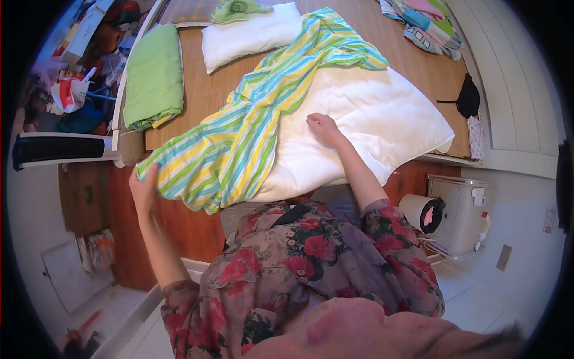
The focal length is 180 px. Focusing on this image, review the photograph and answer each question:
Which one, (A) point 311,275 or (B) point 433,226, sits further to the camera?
(B) point 433,226

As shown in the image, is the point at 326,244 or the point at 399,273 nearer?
the point at 399,273

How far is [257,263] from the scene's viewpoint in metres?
0.282

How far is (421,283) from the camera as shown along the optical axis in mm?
175

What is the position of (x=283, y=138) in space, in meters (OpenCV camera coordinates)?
(-0.020, -0.159, 0.597)

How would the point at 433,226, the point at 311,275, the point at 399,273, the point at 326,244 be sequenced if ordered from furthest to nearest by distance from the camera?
the point at 433,226, the point at 326,244, the point at 311,275, the point at 399,273

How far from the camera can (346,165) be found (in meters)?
0.466

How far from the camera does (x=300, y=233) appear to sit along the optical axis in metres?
0.330

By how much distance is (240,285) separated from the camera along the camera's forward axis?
242 millimetres

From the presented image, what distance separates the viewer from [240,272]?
0.247 meters

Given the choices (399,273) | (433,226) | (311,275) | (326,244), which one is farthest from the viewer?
(433,226)

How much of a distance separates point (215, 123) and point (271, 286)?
0.419m

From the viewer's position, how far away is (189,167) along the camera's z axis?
1.172 ft

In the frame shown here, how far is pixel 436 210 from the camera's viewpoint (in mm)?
855

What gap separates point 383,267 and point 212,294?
0.820 ft

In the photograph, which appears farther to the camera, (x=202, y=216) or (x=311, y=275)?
(x=202, y=216)

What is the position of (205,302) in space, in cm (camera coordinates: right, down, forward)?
(-11.9, 16.3, 20.1)

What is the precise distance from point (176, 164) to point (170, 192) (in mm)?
67

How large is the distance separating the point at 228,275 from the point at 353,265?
185mm

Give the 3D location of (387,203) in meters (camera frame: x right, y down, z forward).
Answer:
(0.221, 0.037, 0.372)

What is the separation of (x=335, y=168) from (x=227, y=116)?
33.9 cm

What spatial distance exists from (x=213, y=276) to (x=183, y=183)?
21.6cm

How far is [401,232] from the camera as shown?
0.952 feet
